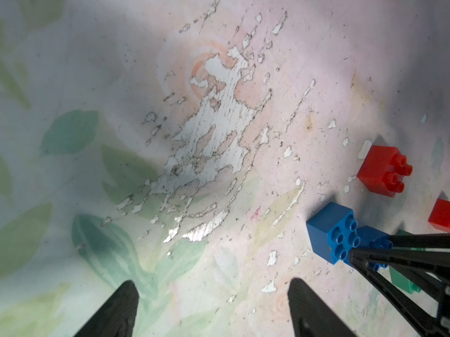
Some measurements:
need width of the blue brick at 332,225
A) 1.5 inches
B) 2.1 inches
-> A
Depth to the blue brick at 332,225, please.
A) 12.6 inches
B) 6.2 inches
-> B
